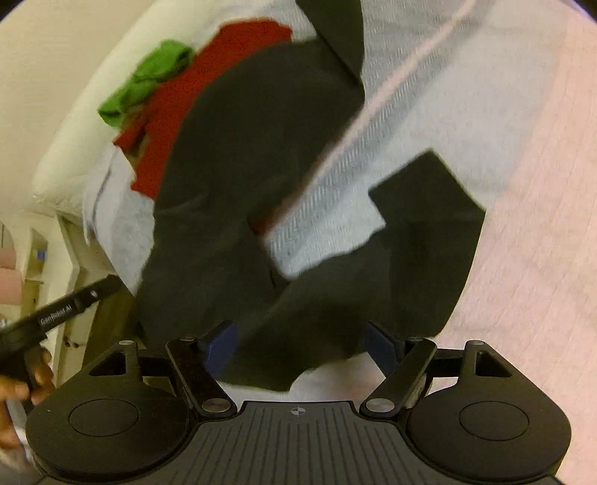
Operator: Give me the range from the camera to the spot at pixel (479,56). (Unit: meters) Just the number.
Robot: 0.351
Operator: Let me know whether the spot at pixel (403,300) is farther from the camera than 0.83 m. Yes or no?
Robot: no
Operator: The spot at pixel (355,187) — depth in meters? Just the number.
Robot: 0.407
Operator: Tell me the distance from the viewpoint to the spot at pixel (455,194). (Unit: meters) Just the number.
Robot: 0.346
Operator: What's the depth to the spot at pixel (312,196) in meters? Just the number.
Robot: 0.418
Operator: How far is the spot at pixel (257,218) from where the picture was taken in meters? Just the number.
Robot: 0.421
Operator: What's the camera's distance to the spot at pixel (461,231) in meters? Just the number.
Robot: 0.333
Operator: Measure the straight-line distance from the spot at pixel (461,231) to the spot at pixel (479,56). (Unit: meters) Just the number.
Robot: 0.389
